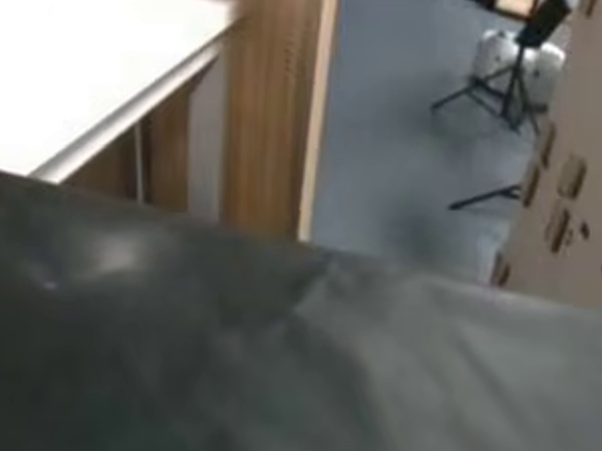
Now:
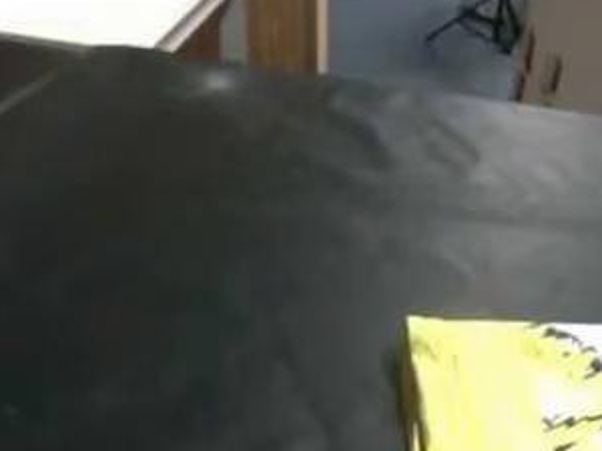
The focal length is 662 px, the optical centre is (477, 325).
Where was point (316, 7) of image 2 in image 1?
[313, 90]
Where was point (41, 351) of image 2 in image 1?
out of view
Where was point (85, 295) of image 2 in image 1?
out of view
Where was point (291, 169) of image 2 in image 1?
out of view
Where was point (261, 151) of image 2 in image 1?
[161, 416]
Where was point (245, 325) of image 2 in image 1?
out of view
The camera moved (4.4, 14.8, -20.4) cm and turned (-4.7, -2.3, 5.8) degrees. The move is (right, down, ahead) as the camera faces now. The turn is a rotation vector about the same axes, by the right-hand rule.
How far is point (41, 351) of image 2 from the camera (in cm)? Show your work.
Match in image 1: out of view, so can't triangulate
Estimated depth: about 29.1 cm
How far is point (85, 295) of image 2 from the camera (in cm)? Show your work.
Match in image 1: out of view, so can't triangulate
Estimated depth: about 32.3 cm
